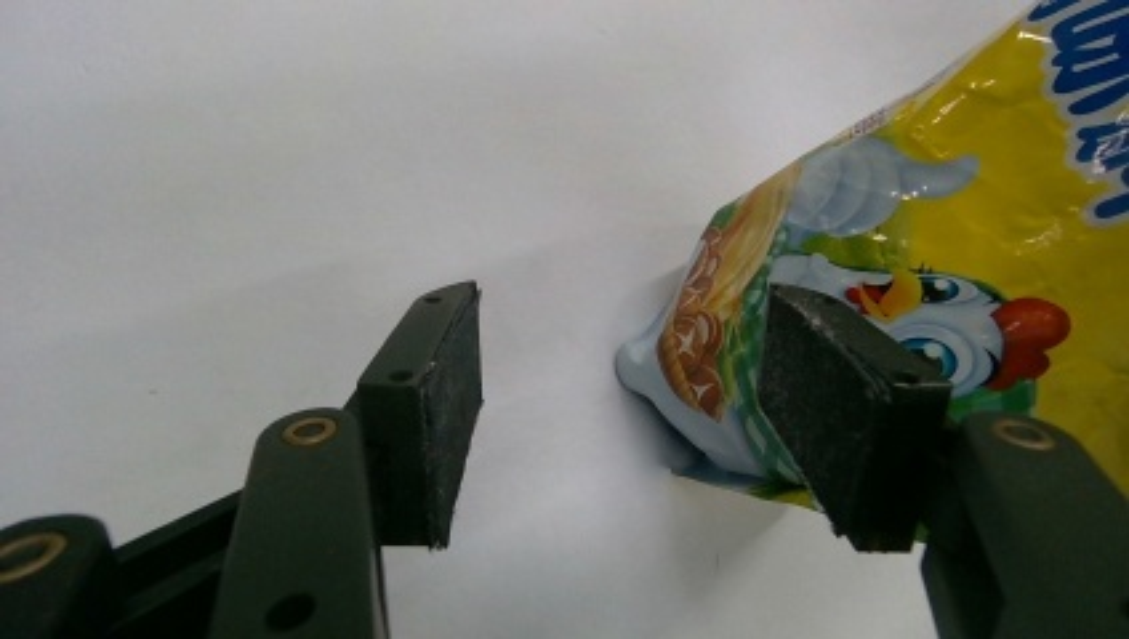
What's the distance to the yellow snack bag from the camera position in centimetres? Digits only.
10.5
